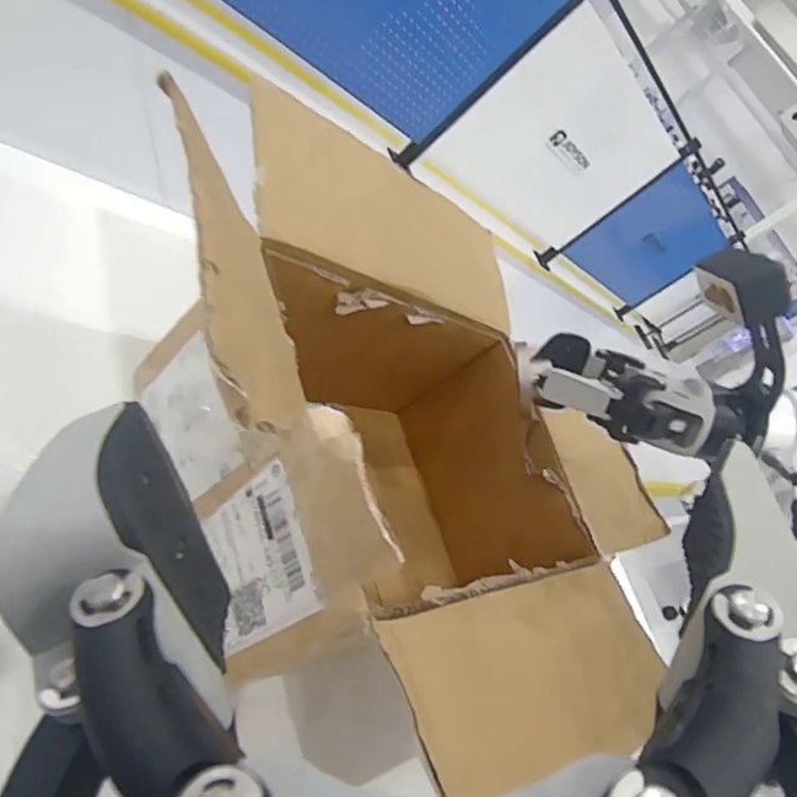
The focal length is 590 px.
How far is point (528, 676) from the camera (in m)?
0.336
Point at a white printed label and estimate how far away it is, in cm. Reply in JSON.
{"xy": [254, 536], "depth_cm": 31.5}
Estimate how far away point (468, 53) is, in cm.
237.8
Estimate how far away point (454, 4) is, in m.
2.173
